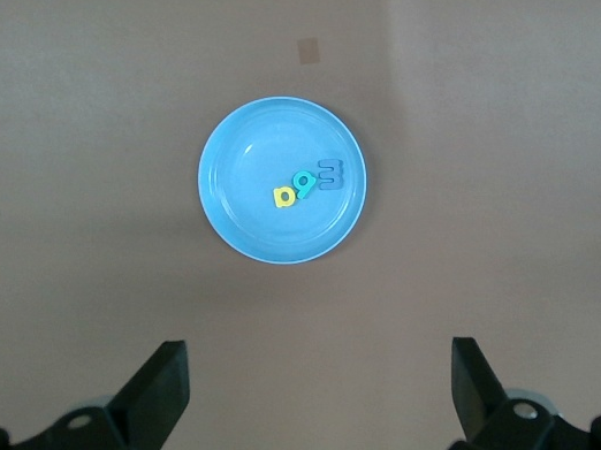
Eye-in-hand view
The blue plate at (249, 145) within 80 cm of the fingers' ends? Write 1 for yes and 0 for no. 1
